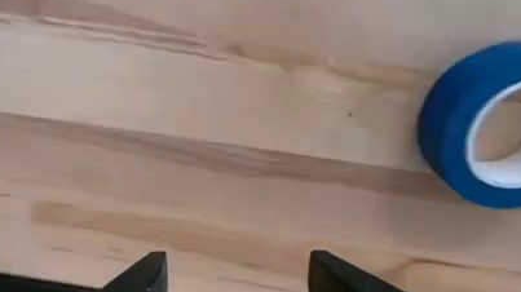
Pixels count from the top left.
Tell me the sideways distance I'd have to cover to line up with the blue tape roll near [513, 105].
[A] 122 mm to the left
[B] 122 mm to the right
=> B
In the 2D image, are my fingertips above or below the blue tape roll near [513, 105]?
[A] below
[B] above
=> A
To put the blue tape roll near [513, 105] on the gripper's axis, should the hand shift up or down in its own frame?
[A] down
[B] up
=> B
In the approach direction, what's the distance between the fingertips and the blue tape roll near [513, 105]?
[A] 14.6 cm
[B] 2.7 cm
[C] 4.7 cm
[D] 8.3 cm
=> D
